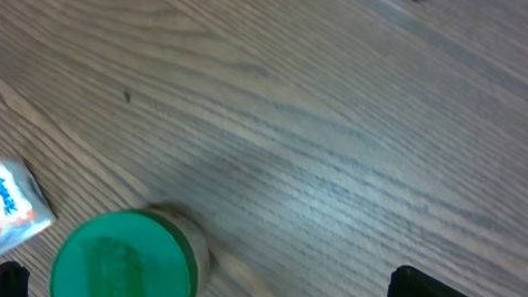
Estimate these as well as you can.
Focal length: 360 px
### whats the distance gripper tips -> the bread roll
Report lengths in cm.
There isn't a bread roll in this view.

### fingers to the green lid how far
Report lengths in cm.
8.1 cm

